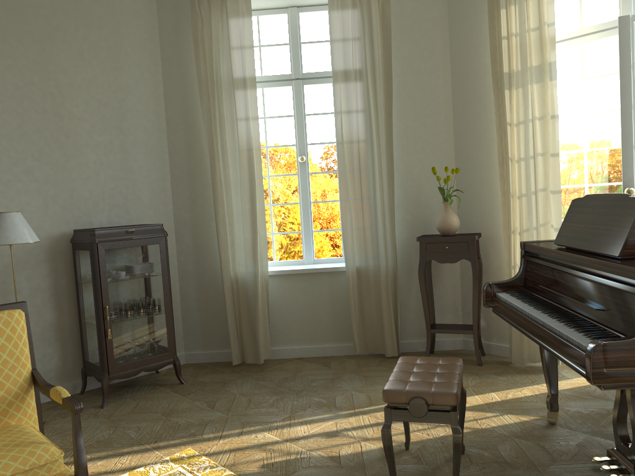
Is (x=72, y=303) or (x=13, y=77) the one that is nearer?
(x=13, y=77)

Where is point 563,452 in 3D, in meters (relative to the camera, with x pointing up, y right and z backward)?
(-1.20, 1.38, -3.08)

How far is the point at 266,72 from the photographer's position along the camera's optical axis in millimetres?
5447

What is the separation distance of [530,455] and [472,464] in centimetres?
35

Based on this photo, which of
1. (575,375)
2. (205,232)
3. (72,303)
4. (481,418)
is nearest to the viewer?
(481,418)

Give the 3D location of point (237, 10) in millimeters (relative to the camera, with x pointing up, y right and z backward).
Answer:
(2038, -713, -4918)

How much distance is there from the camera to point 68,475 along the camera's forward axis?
231 centimetres

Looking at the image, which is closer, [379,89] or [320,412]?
[320,412]

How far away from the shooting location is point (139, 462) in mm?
3294

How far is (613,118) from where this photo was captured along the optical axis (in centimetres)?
439

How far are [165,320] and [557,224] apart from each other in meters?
3.27

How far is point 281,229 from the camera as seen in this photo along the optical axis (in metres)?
5.55

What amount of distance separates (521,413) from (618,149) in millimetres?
2268

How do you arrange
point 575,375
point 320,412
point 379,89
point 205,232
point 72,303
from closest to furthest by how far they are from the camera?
1. point 320,412
2. point 575,375
3. point 72,303
4. point 379,89
5. point 205,232

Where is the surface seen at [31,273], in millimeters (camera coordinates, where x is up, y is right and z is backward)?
(-286, -2295, -4410)

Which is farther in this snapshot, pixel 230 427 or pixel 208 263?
pixel 208 263

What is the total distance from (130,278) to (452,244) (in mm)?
2687

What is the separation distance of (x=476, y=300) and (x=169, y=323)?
8.55 ft

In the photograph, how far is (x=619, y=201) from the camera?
2.55m

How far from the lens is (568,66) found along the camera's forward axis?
182 inches

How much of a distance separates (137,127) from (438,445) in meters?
3.69

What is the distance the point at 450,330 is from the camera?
4.81 metres

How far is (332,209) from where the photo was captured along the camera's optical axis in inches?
217
